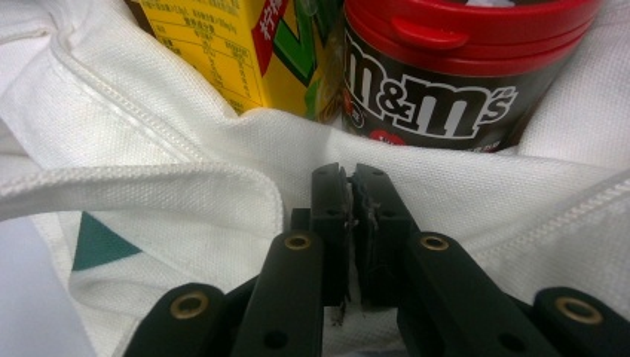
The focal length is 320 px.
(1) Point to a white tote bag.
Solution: column 149, row 149
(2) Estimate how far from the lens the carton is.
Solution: Around 89 mm.
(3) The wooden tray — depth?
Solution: I don't see any wooden tray in this image.
